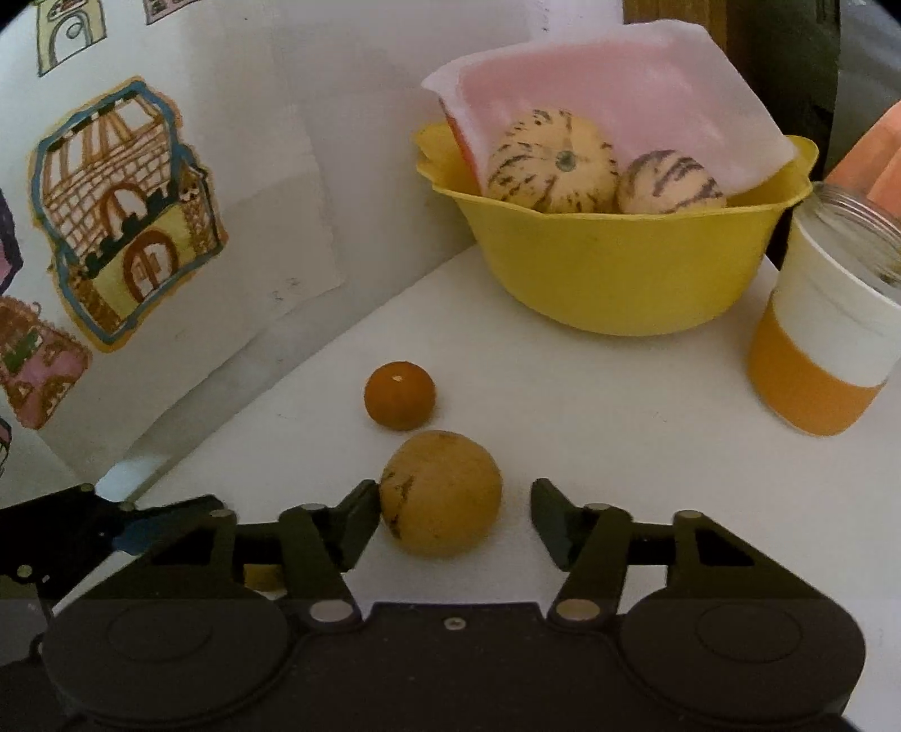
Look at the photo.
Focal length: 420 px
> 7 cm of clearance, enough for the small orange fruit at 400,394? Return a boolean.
true
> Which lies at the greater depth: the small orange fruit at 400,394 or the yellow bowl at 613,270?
small orange fruit
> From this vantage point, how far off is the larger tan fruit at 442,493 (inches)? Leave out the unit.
5.4
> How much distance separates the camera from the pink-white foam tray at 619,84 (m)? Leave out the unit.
0.150
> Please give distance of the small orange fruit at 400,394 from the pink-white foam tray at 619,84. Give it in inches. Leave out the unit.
7.2
